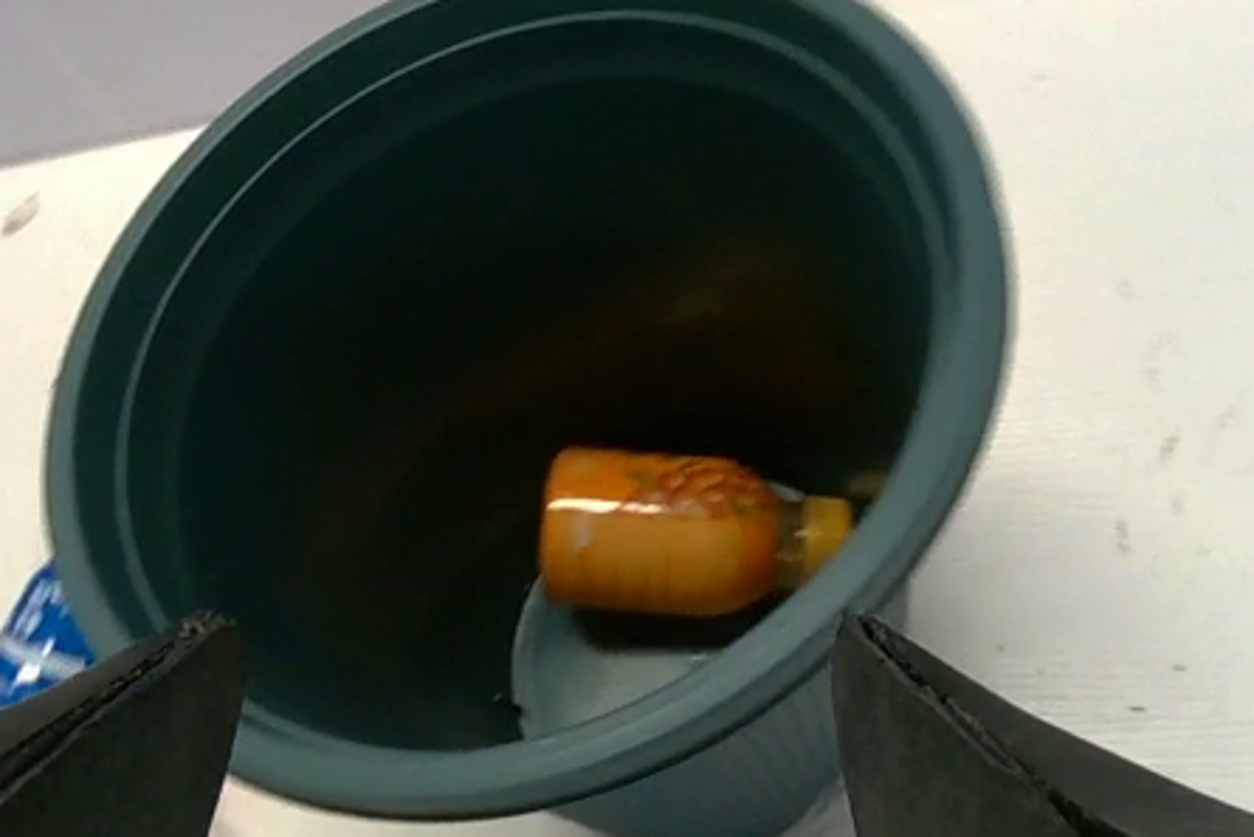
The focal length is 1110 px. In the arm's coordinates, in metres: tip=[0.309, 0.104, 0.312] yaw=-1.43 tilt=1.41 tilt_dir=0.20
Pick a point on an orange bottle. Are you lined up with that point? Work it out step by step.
Orange bottle: at (646, 531)
Spot straight below the gripper: (636, 751)
Error right in the picture ~ -0.040 m
Error up in the picture ~ 0.134 m
Picture right, in the arm's axes = (cos(yaw), sin(yaw)) = (cos(-1.43), sin(-1.43)) = (0.140, -0.990)
Picture up, in the arm's axes = (-sin(yaw), cos(yaw)) = (0.990, 0.140)
Move = error right * picture right + error up * picture up = -0.040 * (0.140, -0.990) + 0.134 * (0.990, 0.140) = (0.127, 0.058) m
Goal = tip + move = (0.309, 0.104) + (0.127, 0.058) = (0.436, 0.162) m
Length of the move = sqrt(0.127**2 + 0.058**2) = 0.140 m
Lined up (within 0.02 m)? 0.140 >= 0.02, so no
